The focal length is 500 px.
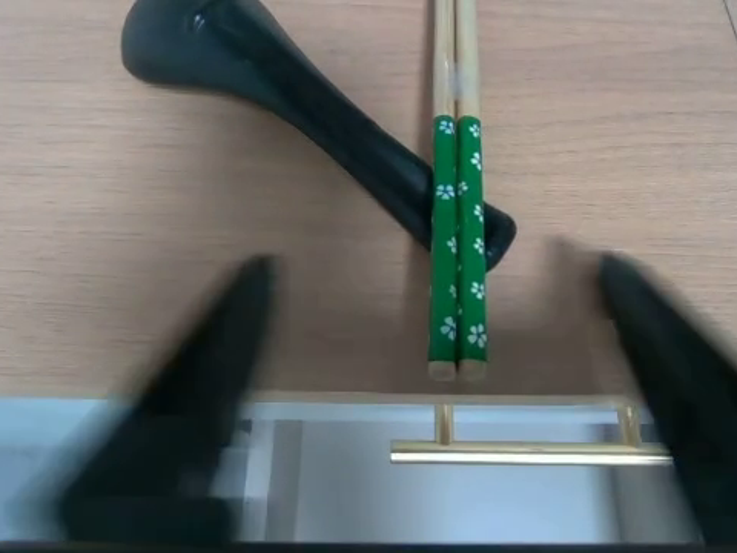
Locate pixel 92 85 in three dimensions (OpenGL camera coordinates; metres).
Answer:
(-0.098, 0.069, -0.184)

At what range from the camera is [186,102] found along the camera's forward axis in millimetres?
181

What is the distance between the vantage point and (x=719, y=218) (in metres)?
0.16

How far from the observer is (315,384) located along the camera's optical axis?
143mm

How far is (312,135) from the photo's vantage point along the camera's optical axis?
158mm

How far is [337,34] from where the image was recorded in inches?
7.23

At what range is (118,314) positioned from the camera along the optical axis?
15.9cm

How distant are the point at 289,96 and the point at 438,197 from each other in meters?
0.06

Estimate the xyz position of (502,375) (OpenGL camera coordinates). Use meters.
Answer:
(0.039, -0.029, -0.144)

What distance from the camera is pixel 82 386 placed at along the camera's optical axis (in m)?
0.15

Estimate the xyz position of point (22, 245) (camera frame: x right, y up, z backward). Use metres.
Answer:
(-0.112, 0.010, -0.169)

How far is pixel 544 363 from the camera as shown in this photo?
14.3 centimetres

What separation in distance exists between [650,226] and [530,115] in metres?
0.06

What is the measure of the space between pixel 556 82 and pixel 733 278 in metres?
0.09

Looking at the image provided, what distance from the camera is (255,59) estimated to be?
0.16 meters

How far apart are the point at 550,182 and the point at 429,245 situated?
2.09 inches

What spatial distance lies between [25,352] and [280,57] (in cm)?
11.9

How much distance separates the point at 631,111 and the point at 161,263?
0.17 m
